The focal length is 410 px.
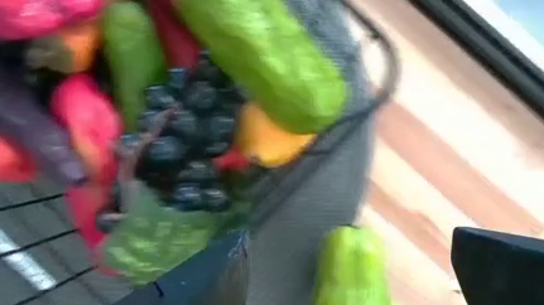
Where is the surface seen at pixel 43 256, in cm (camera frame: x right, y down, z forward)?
(-16.7, 7.7, 31.4)

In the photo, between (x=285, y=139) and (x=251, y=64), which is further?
(x=285, y=139)

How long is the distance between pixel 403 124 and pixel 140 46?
19.2cm

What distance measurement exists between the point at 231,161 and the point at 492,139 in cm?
20.5

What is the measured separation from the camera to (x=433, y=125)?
12.17 inches

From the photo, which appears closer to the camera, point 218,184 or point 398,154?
point 218,184

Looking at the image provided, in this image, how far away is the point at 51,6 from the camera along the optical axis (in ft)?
0.736

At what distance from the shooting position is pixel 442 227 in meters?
0.301

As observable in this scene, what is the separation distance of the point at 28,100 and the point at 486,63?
31.5 centimetres

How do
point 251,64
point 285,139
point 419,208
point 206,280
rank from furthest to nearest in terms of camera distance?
point 419,208
point 285,139
point 251,64
point 206,280

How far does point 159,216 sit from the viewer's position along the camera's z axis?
7.38 inches

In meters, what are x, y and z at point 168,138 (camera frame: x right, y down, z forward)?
(-0.051, -0.007, 0.213)

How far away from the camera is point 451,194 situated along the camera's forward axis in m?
0.304

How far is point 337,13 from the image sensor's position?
32.0cm

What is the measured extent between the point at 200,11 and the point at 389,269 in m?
0.220

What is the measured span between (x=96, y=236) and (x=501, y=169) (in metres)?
0.291

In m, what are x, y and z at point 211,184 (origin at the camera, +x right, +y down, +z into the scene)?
(-0.031, 0.017, 0.218)

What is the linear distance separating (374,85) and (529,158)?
0.137 m

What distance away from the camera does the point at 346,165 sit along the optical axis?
30.8 cm

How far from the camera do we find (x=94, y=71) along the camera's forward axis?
0.264 metres

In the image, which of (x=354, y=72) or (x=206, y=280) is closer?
(x=206, y=280)

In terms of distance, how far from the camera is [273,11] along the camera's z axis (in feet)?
0.726

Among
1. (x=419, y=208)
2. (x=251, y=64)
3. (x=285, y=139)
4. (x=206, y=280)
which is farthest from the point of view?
(x=419, y=208)
